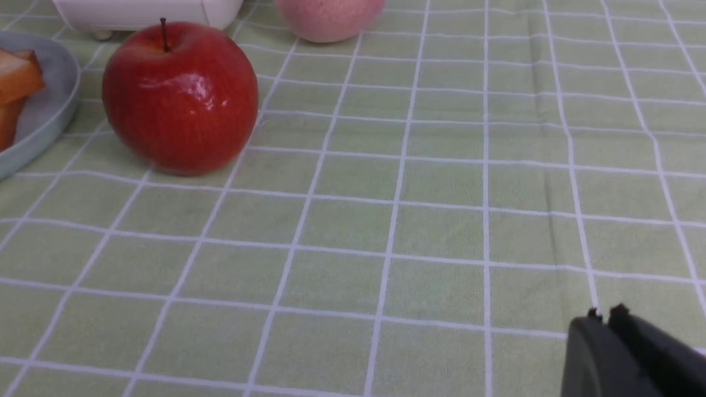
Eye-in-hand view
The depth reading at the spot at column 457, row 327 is 25.9 cm.
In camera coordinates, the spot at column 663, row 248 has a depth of 28.7 cm.
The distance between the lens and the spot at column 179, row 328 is 26.6 cm.
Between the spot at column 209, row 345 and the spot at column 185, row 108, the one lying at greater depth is the spot at column 185, row 108.
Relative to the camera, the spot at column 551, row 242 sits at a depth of 29.4 cm.
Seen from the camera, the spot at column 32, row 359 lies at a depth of 25.8 cm.
